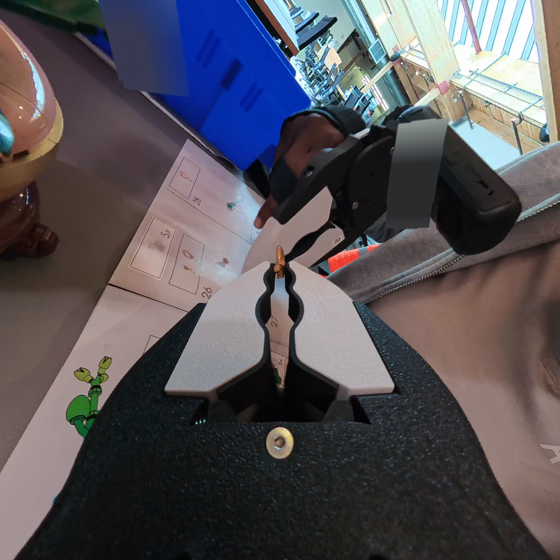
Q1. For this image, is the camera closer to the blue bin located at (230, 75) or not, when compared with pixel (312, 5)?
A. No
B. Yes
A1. B. Yes

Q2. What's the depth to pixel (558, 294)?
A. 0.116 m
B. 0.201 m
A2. B. 0.201 m

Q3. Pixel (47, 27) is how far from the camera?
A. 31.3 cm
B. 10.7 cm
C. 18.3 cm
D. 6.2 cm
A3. C. 18.3 cm

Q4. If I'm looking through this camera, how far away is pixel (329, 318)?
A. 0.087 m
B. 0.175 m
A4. A. 0.087 m

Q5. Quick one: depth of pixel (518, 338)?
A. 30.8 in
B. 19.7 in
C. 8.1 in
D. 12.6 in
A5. C. 8.1 in

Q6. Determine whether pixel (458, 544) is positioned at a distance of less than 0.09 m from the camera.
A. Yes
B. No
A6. A. Yes

